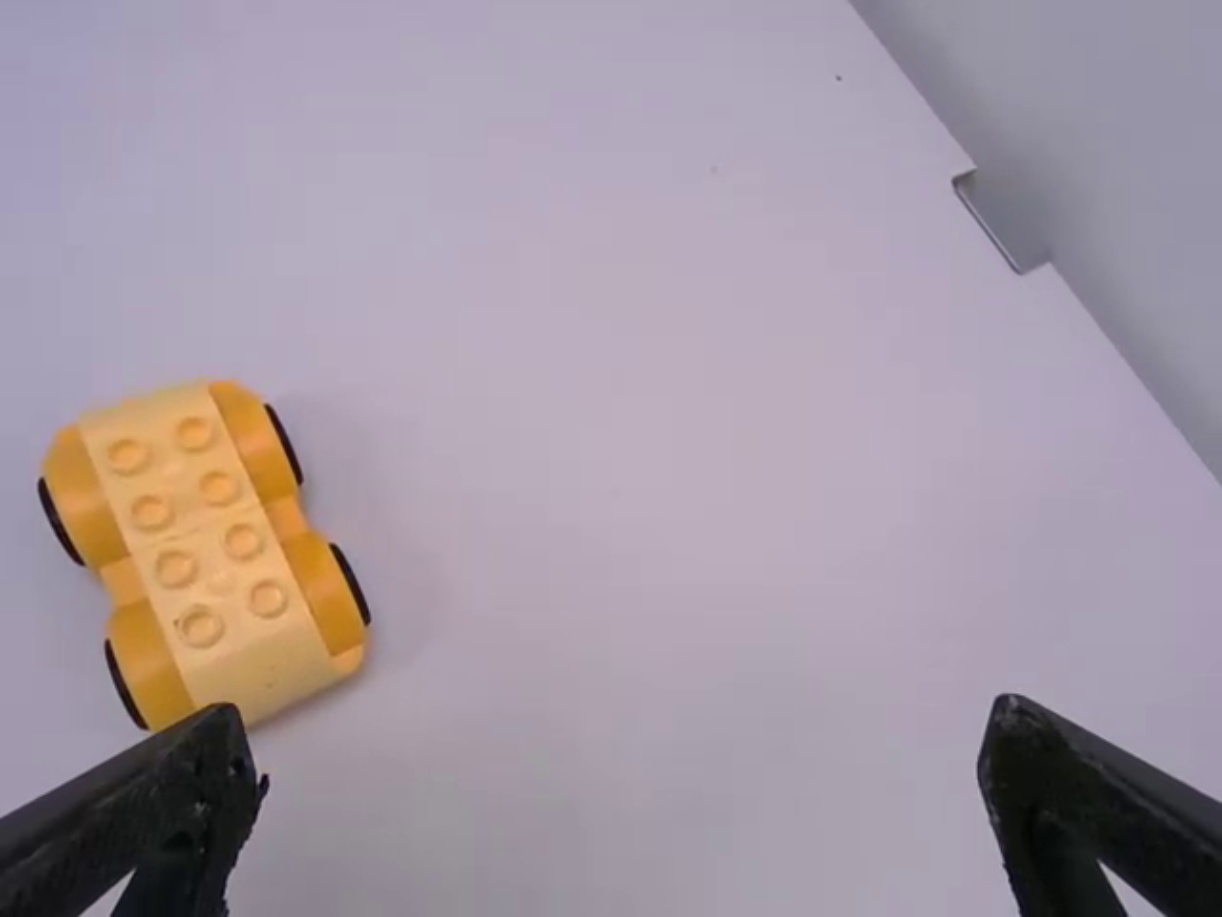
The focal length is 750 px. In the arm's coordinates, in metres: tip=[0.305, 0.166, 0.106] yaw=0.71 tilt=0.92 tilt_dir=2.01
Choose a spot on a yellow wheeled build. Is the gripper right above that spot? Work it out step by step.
Yellow wheeled build: pixel (167, 491)
Spot straight below the gripper: (464, 777)
Gap right in the image: about -0.083 m
Gap up in the image: about 0.063 m
Image right, in the arm's axes = (cos(yaw), sin(yaw)) = (cos(0.71), sin(0.71)) = (0.758, 0.652)
Image up, in the arm's axes = (-sin(yaw), cos(yaw)) = (-0.652, 0.758)
Move = gap right * image right + gap up * image up = -0.083 * (0.758, 0.652) + 0.063 * (-0.652, 0.758) = (-0.104, -0.006) m
New position = tip + move = (0.305, 0.166) + (-0.104, -0.006) = (0.201, 0.160) m
Distance to move = sqrt((-0.104)^2 + (-0.006)^2) = 0.104 m
Lined up (within 0.02 m)? 0.104 >= 0.02, so no
